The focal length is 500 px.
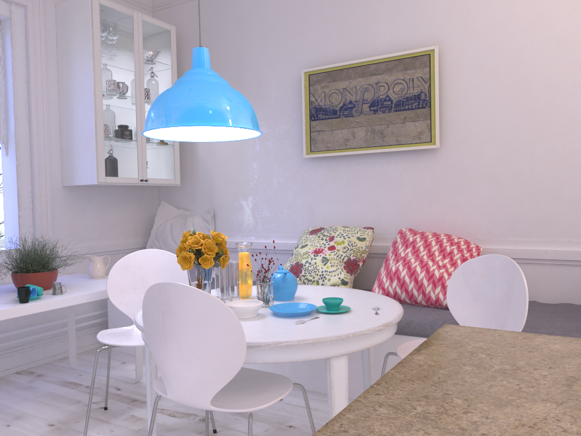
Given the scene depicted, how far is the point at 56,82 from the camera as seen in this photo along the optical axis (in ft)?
12.0

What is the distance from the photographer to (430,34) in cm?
318

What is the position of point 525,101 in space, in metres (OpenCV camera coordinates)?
(1.36, -0.67, 2.92)

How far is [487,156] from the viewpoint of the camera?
3037 mm

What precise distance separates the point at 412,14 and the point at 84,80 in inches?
89.2

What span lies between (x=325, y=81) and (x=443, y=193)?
3.69ft

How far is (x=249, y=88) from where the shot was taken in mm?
3930

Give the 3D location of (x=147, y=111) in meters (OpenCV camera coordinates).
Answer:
(-1.10, -0.82, 3.87)

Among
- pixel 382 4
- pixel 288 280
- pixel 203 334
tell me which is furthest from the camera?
pixel 382 4

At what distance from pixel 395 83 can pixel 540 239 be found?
1298 millimetres

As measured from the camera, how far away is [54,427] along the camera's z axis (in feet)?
8.12

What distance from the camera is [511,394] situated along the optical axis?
2.02 feet

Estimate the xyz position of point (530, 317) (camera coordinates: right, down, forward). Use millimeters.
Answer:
(1195, 494, 2508)

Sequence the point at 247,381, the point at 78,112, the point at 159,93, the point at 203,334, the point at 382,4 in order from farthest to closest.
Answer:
1. the point at 159,93
2. the point at 78,112
3. the point at 382,4
4. the point at 247,381
5. the point at 203,334

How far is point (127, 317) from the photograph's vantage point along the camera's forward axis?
12.0 feet

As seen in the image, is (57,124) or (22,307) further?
(57,124)

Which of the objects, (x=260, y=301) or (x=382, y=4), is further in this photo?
(x=382, y=4)

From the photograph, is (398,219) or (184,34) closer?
(398,219)

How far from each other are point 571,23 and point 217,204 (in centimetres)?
272

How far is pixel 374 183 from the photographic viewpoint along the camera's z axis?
3.42m

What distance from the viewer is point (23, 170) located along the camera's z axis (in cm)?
348

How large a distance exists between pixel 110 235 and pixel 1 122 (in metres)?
1.13

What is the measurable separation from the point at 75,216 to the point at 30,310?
1.47 meters
